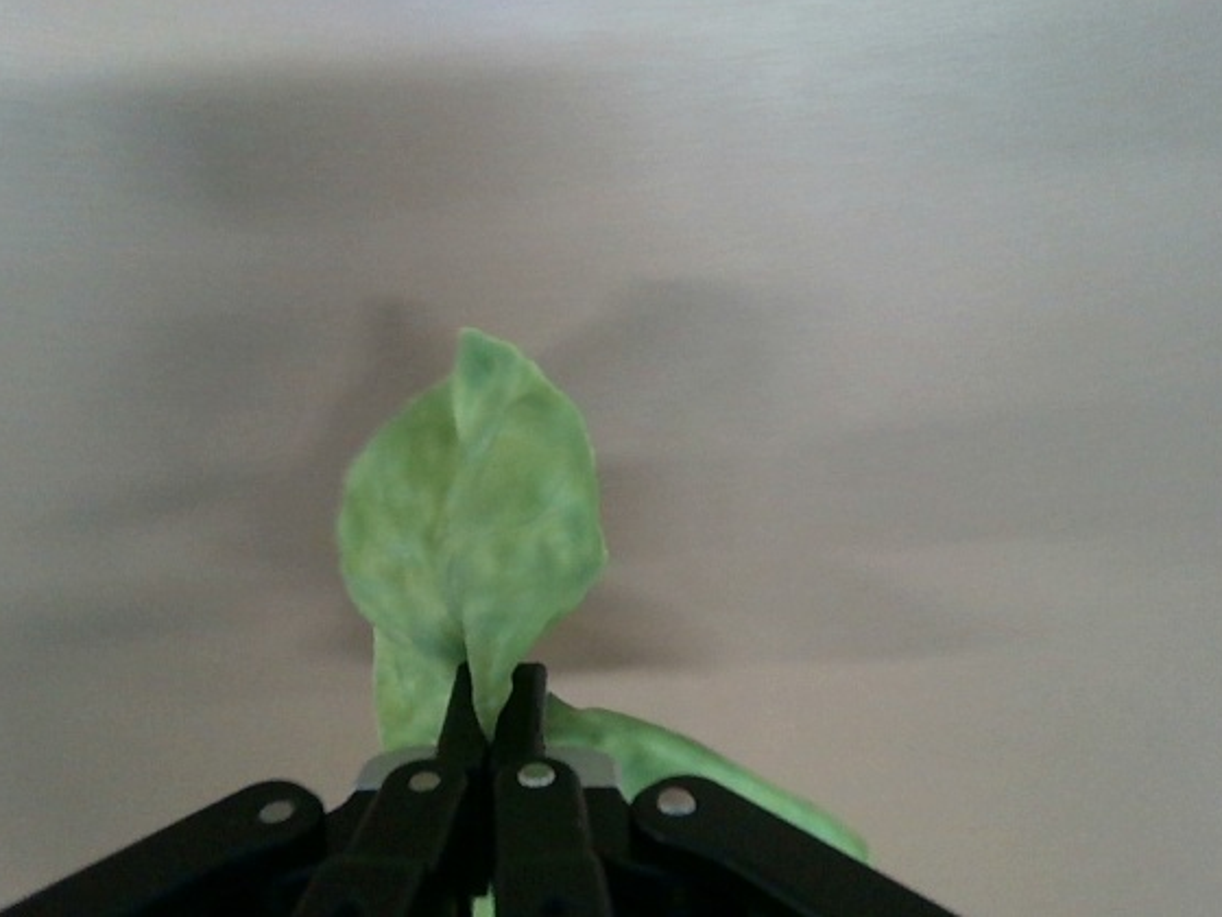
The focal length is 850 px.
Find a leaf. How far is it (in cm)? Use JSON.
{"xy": [472, 544], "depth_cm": 14.8}
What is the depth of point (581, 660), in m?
0.234
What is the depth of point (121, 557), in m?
0.221
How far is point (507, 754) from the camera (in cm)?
12.6
